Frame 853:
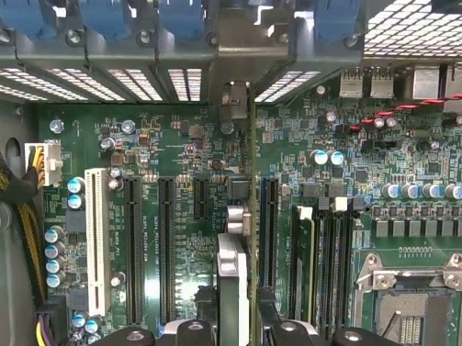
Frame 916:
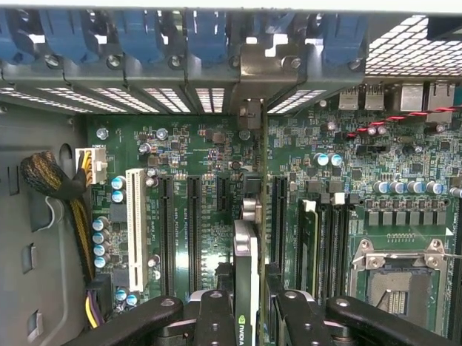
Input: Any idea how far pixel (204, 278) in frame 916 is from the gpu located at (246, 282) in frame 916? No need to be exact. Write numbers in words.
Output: three inches
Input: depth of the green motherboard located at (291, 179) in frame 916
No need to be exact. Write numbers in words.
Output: eight inches
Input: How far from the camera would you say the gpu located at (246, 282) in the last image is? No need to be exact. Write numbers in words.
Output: six inches
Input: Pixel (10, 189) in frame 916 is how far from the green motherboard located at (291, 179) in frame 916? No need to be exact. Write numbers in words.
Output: seven inches
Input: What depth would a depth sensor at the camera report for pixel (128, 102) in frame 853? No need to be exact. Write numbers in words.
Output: eight inches
